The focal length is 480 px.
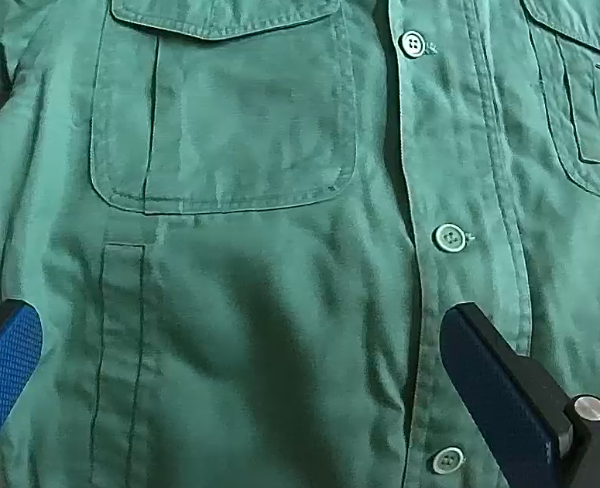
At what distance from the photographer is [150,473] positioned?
0.191 m

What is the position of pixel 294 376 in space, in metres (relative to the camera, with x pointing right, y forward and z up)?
(-0.001, 0.191, -0.054)

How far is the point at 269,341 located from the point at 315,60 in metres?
0.132

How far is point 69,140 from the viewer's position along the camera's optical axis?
0.205 metres

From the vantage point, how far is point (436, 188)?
0.679 feet

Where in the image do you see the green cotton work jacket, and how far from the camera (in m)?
[272,118], 0.214 m

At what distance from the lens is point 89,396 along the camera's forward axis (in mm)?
192

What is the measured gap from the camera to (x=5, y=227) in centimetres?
19.2

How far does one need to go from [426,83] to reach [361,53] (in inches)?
1.38

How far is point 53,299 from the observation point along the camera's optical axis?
0.193 meters

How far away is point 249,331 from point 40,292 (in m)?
0.094

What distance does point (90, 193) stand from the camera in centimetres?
20.0

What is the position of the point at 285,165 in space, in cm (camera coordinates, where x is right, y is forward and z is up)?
(-0.6, 20.3, 3.4)

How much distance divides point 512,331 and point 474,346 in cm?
11.5

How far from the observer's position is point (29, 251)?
189 millimetres
